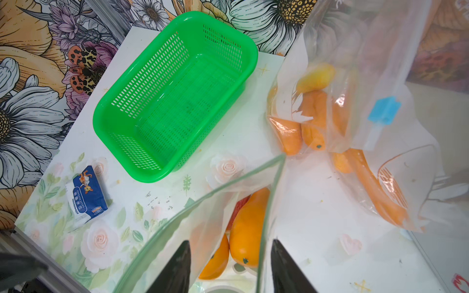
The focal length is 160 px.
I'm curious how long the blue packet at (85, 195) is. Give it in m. Approximately 0.111 meters.
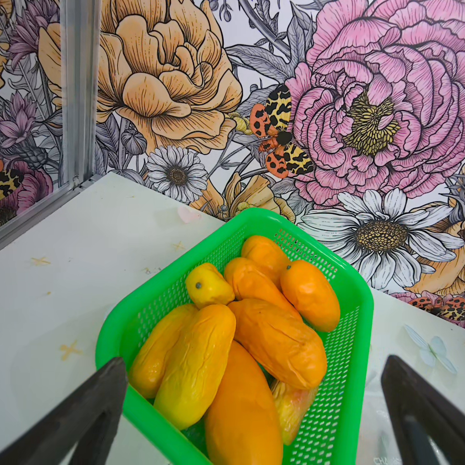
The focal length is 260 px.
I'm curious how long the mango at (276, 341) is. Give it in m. Approximately 0.138 meters.
